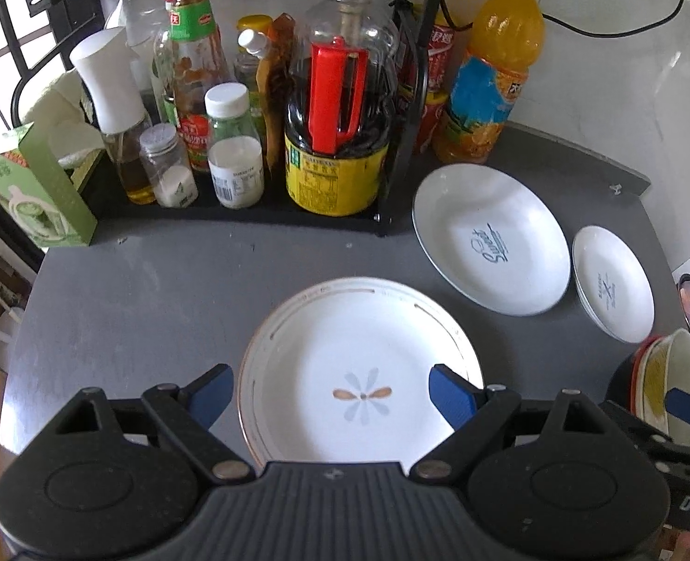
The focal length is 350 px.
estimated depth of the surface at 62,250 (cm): 30.9
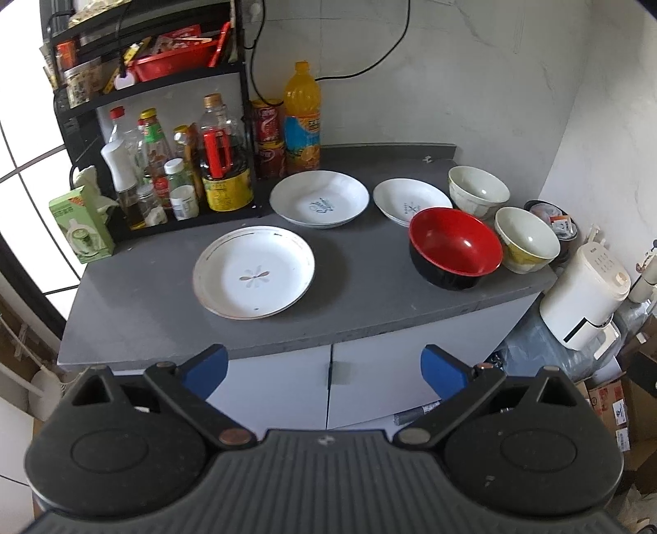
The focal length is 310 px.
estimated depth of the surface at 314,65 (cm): 57.6
